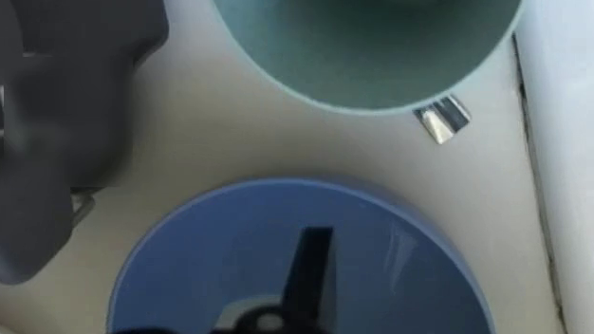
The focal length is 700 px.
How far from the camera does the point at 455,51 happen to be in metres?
0.210

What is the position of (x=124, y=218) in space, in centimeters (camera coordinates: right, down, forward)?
(-8.6, 2.6, 36.8)

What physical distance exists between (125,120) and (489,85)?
16.5 cm

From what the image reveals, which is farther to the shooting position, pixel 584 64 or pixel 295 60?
pixel 584 64

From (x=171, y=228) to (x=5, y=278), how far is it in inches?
2.99

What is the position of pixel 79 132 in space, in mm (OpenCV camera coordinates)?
(-92, -15, 314)

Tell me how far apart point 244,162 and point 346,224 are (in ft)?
0.210

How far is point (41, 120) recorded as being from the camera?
30.2cm

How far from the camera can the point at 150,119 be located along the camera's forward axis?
1.139ft

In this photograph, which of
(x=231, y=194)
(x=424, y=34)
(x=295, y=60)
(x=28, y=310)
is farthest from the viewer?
(x=28, y=310)

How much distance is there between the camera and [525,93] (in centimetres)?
29.6

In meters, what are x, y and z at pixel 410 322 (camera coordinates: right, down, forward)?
(0.052, 0.072, 0.317)

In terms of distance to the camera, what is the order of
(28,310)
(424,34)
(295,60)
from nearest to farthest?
1. (295,60)
2. (424,34)
3. (28,310)

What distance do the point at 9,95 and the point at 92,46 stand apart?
0.122ft

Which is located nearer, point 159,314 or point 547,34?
point 547,34

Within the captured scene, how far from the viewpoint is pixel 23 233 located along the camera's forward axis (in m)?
0.242

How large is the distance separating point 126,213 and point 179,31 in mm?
99

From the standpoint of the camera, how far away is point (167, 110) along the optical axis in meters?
0.344

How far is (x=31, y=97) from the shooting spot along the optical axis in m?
0.296

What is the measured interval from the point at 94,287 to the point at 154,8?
15.7 centimetres

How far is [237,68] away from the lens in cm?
32.9

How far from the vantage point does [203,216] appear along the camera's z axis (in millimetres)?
301

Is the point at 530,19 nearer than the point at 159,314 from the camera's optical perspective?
Yes
